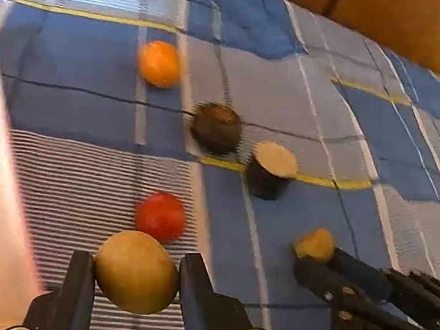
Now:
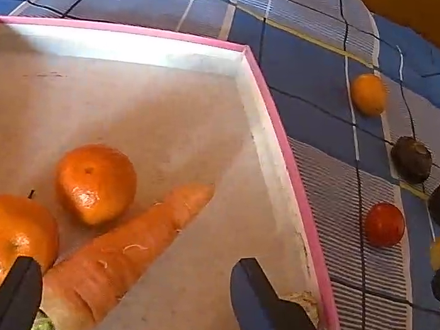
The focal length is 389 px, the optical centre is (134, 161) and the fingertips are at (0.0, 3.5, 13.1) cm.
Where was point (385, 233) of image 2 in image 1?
[158, 228]
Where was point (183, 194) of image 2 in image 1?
out of view
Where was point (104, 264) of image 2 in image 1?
out of view
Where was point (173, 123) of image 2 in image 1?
out of view
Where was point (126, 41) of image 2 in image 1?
out of view
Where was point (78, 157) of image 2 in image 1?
out of view
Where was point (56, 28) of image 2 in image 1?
out of view
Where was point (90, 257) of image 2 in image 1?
out of view
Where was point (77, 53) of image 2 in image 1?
out of view
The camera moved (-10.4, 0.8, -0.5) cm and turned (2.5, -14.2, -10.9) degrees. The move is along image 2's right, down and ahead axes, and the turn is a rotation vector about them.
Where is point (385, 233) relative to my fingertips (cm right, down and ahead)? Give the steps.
Match in image 1: (158, 228)
Lens distortion: too large to triangulate
Depth by eye ~ 21.2 cm
Right of the camera ~ 16.4 cm
Down from the camera ~ 4.7 cm
From the fingertips = (right, down, depth) - fingertips = (16.4, 4.7, 21.2) - (0.0, 3.5, 13.1) = (16.4, 1.2, 8.1) cm
Between the fingers? no
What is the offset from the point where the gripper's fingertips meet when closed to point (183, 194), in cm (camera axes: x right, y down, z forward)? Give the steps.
Match in image 1: out of view, so can't triangulate
Depth by eye ~ 18.9 cm
Right of the camera = (x - centre x) * depth / focal length = (183 - 134) * 18.9 / 389 = 2.4 cm
Down from the camera = (y - centre y) * depth / focal length = (194 - 161) * 18.9 / 389 = 1.6 cm
From the fingertips = (right, down, depth) - fingertips = (2.4, 1.6, 18.9) - (0.0, 3.5, 13.1) = (2.4, -1.9, 5.8) cm
Between the fingers? no
